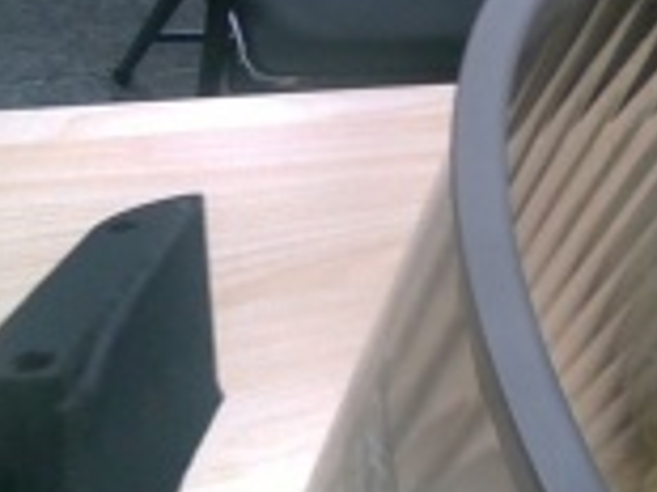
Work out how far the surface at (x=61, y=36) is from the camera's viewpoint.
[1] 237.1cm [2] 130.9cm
[2]
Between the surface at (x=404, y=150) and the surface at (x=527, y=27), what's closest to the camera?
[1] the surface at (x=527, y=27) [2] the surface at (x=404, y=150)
[1]
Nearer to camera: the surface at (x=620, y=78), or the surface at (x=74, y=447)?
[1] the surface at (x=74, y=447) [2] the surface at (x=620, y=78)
[1]
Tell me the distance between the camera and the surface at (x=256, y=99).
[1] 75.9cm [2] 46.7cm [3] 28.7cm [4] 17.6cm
[2]
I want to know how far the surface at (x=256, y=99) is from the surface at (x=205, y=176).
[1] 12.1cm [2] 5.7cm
[2]
